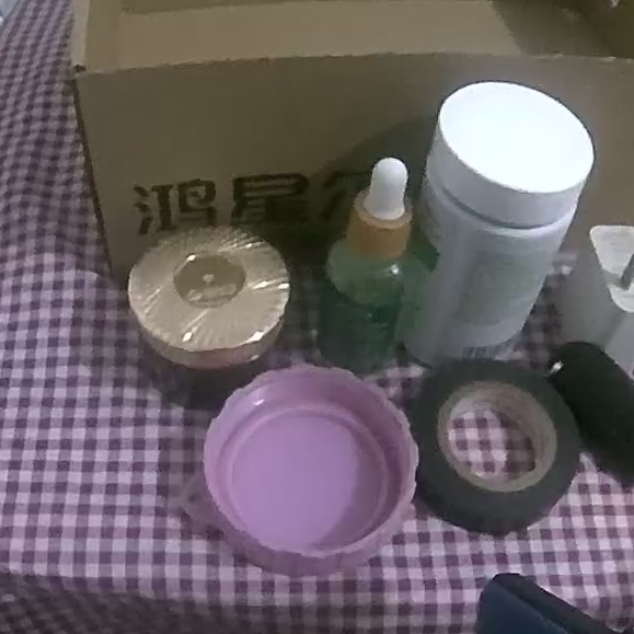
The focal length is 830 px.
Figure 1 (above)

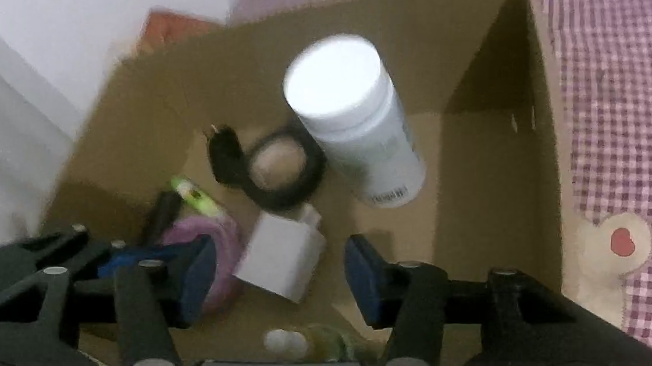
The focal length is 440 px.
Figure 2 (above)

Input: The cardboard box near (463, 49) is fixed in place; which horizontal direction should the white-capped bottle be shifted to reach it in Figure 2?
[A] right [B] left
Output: [A]
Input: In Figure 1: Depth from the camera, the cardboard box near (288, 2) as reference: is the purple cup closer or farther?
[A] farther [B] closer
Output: [B]
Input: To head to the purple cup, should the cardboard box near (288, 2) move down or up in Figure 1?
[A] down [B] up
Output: [A]
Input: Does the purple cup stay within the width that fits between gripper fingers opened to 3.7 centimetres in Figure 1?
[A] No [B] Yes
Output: [A]
